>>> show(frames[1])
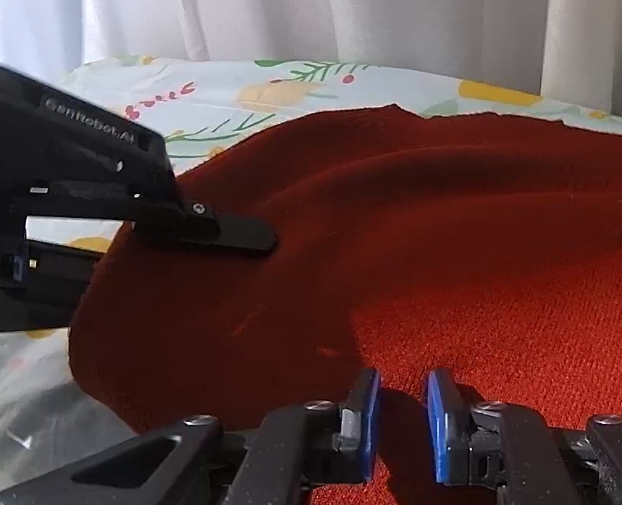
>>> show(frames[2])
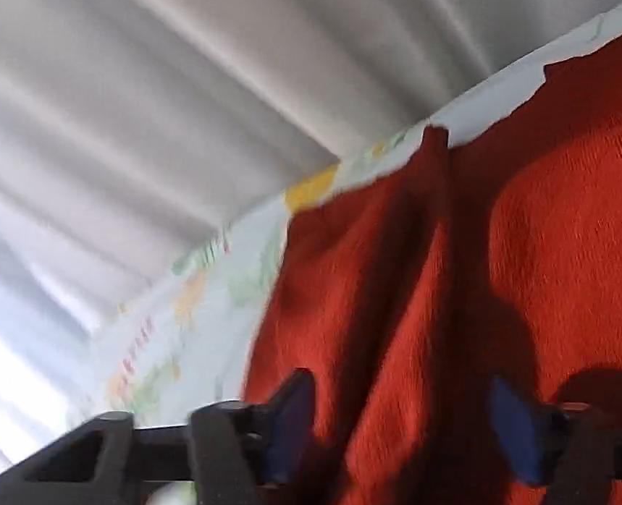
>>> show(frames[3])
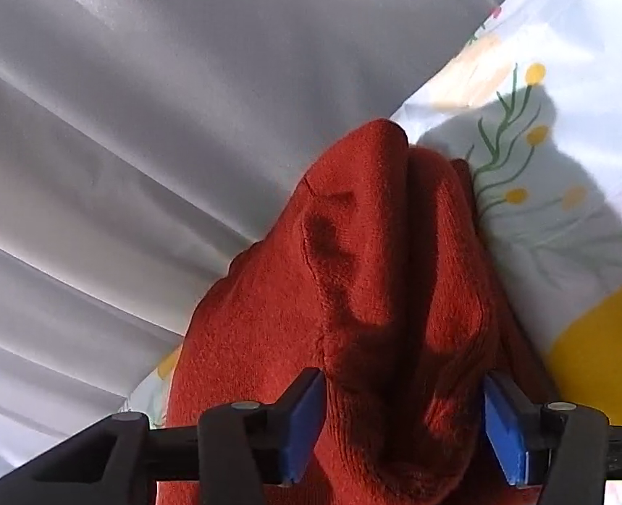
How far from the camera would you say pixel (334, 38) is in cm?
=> 43.0 cm, roughly.
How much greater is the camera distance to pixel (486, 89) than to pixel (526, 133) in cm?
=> 4.6 cm more distance.
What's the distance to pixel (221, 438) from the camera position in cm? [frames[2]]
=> Somewhere near 8.5 cm.
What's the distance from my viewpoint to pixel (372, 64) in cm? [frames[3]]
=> Close to 44.7 cm.
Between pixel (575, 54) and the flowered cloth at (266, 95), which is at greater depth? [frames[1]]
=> The flowered cloth at (266, 95) is farther.
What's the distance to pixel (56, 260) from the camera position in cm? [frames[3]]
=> That's 51.2 cm.
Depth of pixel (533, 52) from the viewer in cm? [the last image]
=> Roughly 24.5 cm from the viewpoint.
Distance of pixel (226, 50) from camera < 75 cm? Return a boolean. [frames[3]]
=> True
